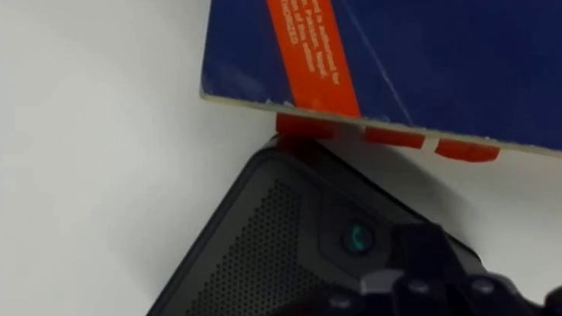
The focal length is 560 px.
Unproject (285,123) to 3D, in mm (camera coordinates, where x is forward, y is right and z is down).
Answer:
(250, 2, -15)

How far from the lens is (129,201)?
0.288 metres

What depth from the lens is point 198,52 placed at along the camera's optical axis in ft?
0.904

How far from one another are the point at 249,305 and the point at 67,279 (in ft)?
0.418

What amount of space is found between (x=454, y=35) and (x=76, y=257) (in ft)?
0.701

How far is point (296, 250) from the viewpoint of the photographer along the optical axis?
0.217m

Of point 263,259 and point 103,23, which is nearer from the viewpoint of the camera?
point 263,259

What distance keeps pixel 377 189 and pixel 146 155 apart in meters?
0.116

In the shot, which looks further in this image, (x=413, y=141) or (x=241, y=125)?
(x=241, y=125)

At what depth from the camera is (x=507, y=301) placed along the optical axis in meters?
0.117

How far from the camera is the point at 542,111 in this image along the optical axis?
21.7 centimetres

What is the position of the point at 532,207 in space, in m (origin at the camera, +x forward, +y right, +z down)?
(0.266, 0.122, 0.024)

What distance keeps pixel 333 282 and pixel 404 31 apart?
10.2 cm

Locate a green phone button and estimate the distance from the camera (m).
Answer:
(358, 238), 0.213 m

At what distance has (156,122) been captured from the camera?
0.282 m

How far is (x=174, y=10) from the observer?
0.274 metres

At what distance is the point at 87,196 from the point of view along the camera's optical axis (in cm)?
29.0

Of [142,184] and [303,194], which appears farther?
[142,184]
